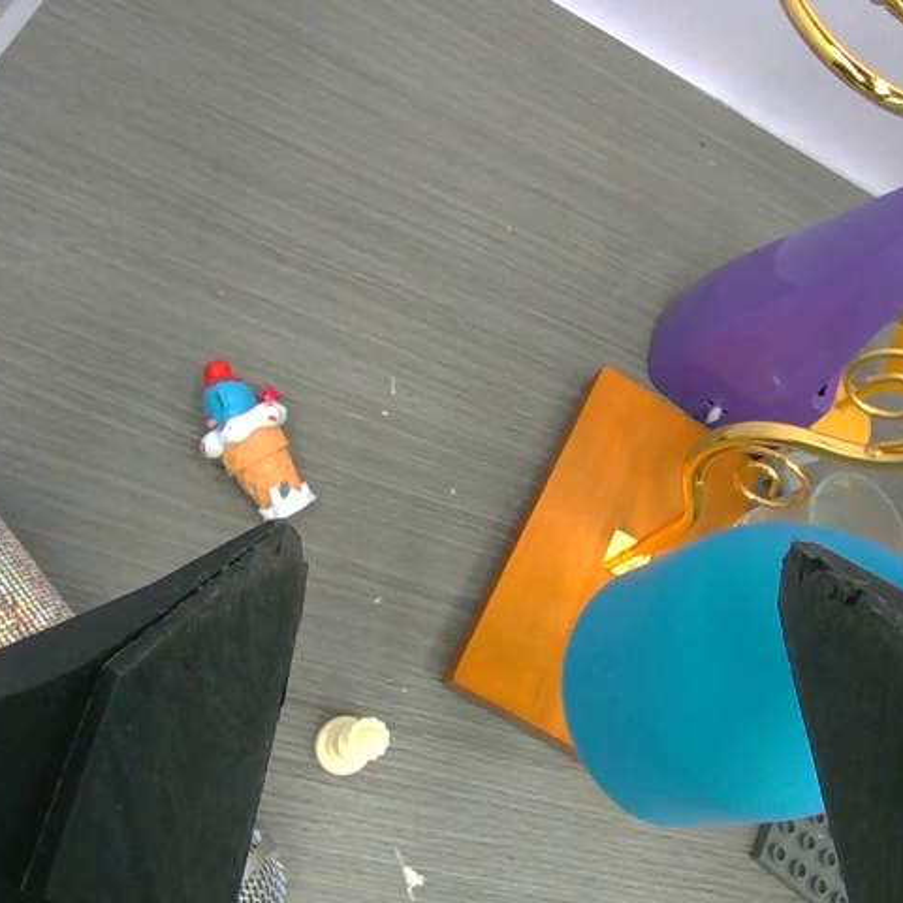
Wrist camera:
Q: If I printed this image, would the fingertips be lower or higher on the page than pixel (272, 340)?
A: Lower.
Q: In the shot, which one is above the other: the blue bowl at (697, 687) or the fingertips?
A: The fingertips.
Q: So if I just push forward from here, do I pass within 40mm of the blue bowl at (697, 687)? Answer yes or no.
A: No.
